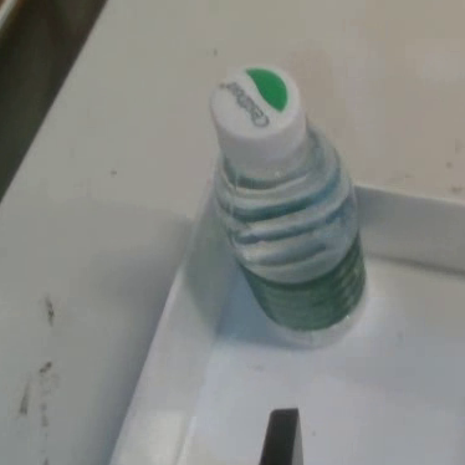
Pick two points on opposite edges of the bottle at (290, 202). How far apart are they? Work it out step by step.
True size: about 5.6 cm
Edge pixels: (225, 229), (350, 179)
Apparent size = sqrt((350 - 225)^2 + (229 - 179)^2) = 135 px
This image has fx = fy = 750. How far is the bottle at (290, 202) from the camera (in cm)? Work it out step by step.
Distance from the camera = focal length * true size / apparent size = 750 * 5.6 / 135 = 31.1 cm
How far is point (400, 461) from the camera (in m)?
0.393
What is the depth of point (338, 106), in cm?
48.5
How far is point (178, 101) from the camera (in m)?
0.496
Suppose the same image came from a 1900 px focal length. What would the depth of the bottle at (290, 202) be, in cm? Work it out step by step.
Distance from the camera = focal length * true size / apparent size = 1900 * 5.6 / 135 = 78.8 cm
